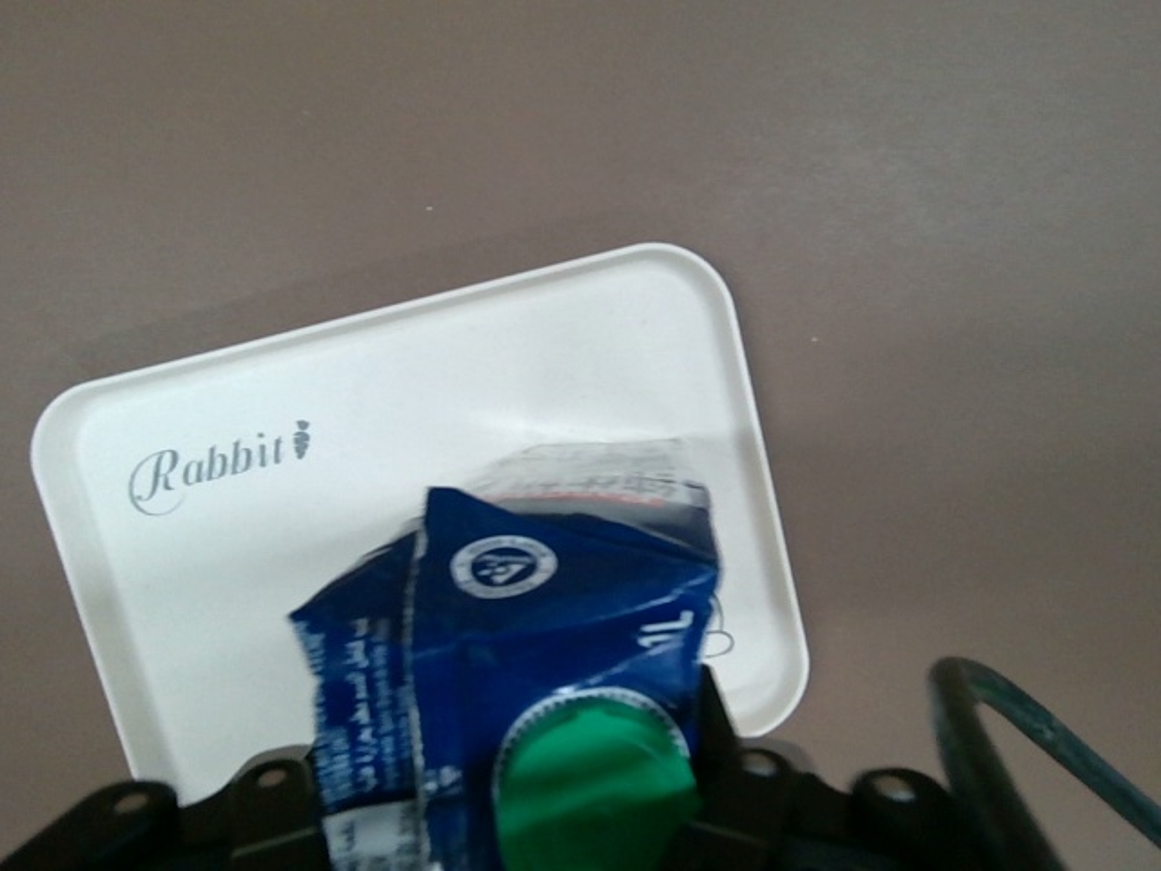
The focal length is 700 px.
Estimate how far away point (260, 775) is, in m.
0.111
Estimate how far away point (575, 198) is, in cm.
29.7
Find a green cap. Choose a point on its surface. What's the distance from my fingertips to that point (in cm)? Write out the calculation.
Where the fingertips would meet: at (538, 694), depth ≈ 16.4 cm
Green cap: at (597, 786), depth ≈ 10.7 cm
Forward = object depth − fingertip depth = 10.7 − 16.4 = -5.7 cm
Right of the fingertips ≈ 1.3 cm
Down from the fingertips ≈ -0.6 cm
Total distance = √(forward² + right² + down²) = √((-5.7)² + 1.3² + (-0.6)²) = 5.9 cm
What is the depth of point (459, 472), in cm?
30.4
